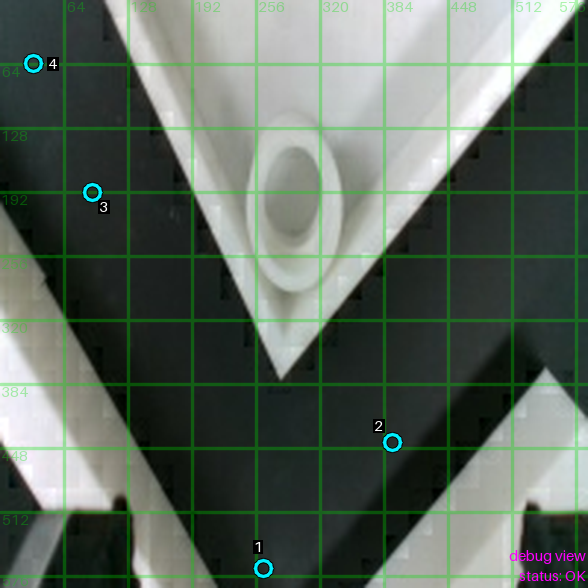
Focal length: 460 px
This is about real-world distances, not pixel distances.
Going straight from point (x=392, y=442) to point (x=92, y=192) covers 5.4 inches.
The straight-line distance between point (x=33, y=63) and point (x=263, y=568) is 5.9 inches.
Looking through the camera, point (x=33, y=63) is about 6.9 inches away.
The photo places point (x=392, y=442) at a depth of 8.1 inches.
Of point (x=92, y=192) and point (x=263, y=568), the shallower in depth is point (x=92, y=192).
